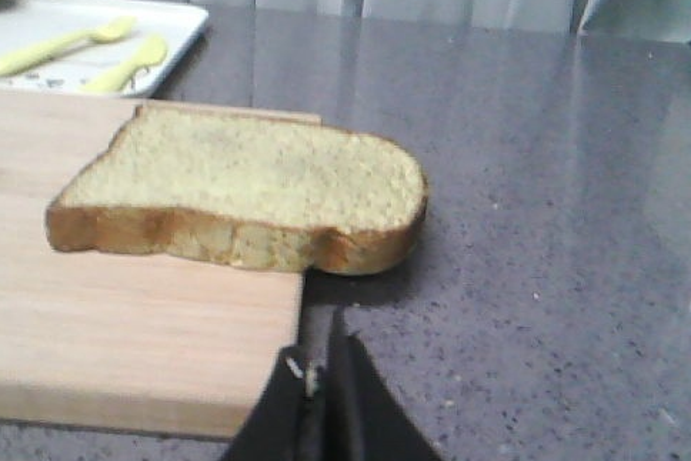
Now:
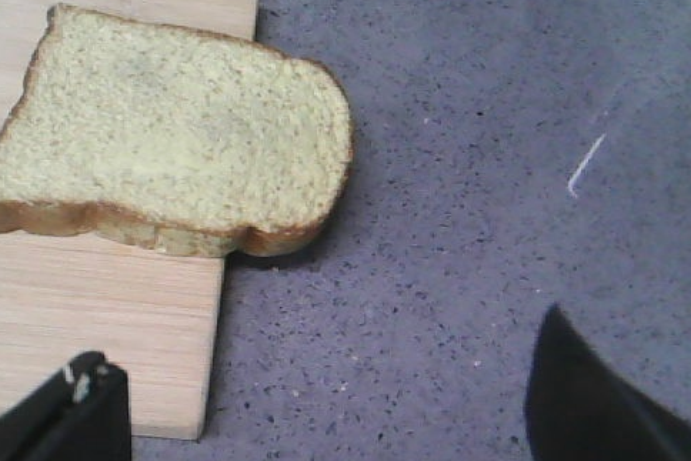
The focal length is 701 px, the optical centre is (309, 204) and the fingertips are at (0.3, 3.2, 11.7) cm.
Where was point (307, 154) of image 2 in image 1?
[381, 187]
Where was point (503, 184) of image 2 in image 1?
[590, 249]
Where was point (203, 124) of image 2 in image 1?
[277, 166]
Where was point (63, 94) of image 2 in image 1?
[146, 149]
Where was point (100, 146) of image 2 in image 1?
[179, 176]
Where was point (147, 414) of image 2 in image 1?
[226, 390]
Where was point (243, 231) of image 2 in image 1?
[322, 235]
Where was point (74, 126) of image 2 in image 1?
[155, 165]
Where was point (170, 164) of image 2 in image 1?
[246, 188]
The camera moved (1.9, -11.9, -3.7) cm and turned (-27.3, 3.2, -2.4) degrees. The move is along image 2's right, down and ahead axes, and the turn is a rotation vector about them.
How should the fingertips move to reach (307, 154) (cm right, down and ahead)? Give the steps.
Match in image 1: (381, 187)
Lens distortion: small
Corrected for the turn = (381, 187) rotated by (27.3, -3.2, 2.4) degrees = (357, -176)
Parallax in y = -176 − 154 = -330 px
Pixels from centre = -176 − 204 = -380 px
Depth = (focal length × move down − pixels from centre × move ahead) ÷ parallax = (701 × (-11.9) − (-380) × (-3.7)) ÷ (-330) = (-8341.9 − 1406) ÷ (-330) = -9747.9 ÷ (-330) = 29.5 cm
Right of the camera = (x − centre x) × depth ÷ focal length = (307 − 309) × 29.5 ÷ 701 = -0.1 cm
Down from the camera = (y − centre y) × depth ÷ focal length = (154 − 204) × 29.5 ÷ 701 = -2.1 cm
Offset = (right, down, depth) − fingertips = (-0.1, -2.1, 29.5) − (0.3, 3.2, 11.7) = (-0.4, -5.3, 17.8) cm
Between the fingers? no
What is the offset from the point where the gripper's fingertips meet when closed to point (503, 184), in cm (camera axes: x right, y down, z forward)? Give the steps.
Match in image 1: (590, 249)
Lens distortion: small
Corrected for the turn = (590, 249) rotated by (27.3, -3.2, 2.4) degrees = (571, -87)
Parallax in y = -87 − 184 = -271 px
Pixels from centre = -87 − 204 = -291 px
Depth = (focal length × move down − pixels from centre × move ahead) ÷ parallax = (701 × (-11.9) − (-291) × (-3.7)) ÷ (-271) = (-8341.9 − 1076.7) ÷ (-271) = -9418.6 ÷ (-271) = 34.8 cm
Right of the camera = (x − centre x) × depth ÷ focal length = (503 − 309) × 34.8 ÷ 701 = 9.6 cm
Down from the camera = (y − centre y) × depth ÷ focal length = (184 − 204) × 34.8 ÷ 701 = -1.0 cm
Offset = (right, down, depth) − fingertips = (9.6, -1.0, 34.8) − (0.3, 3.2, 11.7) = (9.3, -4.2, 23.1) cm
Between the fingers? no
